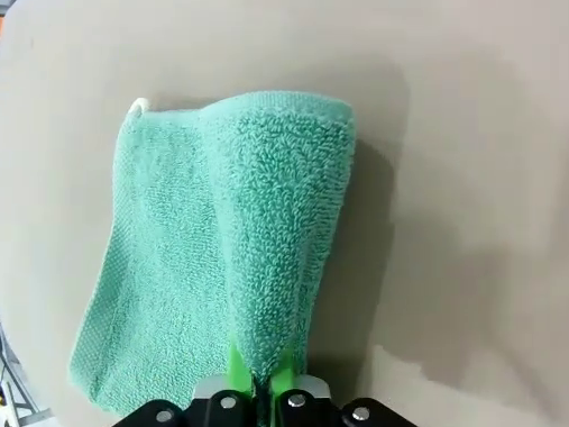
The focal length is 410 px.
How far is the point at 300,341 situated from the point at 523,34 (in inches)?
5.02

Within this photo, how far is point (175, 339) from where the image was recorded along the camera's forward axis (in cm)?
19.7

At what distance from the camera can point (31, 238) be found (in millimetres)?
419

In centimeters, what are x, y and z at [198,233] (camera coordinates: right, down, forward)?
(-4.2, 0.9, 19.2)

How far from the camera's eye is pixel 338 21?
150mm

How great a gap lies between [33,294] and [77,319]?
0.16 m

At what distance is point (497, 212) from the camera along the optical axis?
0.12 m

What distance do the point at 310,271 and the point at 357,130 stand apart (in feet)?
0.19

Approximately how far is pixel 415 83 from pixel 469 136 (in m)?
0.03

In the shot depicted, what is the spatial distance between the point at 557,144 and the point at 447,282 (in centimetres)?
6.0

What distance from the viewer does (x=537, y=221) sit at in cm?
11.1

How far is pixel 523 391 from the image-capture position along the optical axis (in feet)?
0.38

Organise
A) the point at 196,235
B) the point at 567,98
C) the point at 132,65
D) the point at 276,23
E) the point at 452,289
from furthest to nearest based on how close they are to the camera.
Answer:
the point at 132,65
the point at 196,235
the point at 276,23
the point at 452,289
the point at 567,98

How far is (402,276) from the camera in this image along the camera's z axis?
0.470ft

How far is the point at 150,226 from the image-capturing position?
0.21 m

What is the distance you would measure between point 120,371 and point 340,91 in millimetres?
182

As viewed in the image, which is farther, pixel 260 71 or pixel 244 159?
pixel 260 71

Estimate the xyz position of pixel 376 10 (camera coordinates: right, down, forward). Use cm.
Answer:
(3.6, -7.7, 13.9)

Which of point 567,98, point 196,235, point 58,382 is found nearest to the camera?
point 567,98

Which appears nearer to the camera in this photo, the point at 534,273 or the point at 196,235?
the point at 534,273

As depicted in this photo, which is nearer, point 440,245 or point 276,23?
point 440,245

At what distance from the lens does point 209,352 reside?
187 mm

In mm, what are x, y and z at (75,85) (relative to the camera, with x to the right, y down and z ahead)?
(-180, -113, 309)
